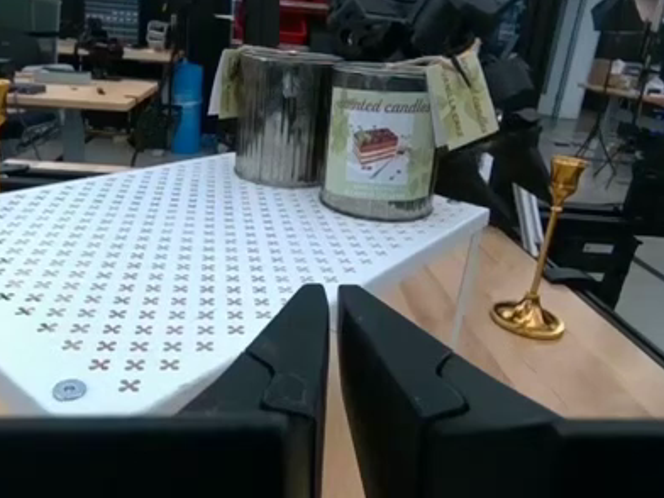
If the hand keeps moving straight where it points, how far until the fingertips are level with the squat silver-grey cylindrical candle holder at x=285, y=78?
Around 280 millimeters

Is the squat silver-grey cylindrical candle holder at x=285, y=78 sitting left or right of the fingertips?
Left

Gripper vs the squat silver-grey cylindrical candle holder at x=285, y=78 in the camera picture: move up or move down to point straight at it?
Up

